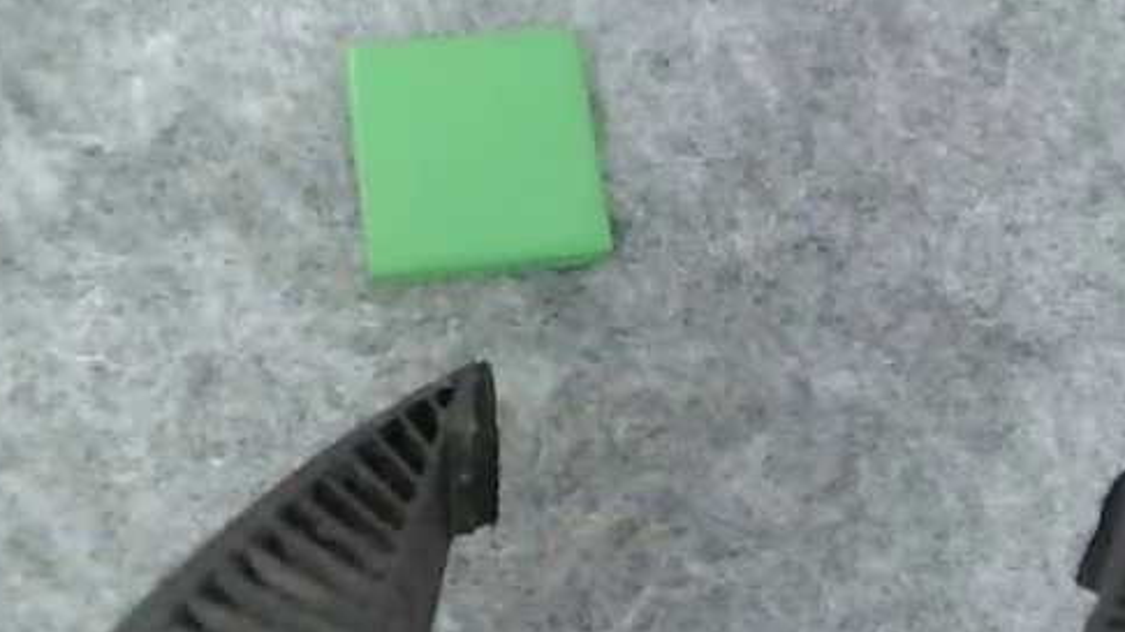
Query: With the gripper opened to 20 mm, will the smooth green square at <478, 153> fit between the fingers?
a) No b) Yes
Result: a
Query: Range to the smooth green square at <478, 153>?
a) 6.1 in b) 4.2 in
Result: a
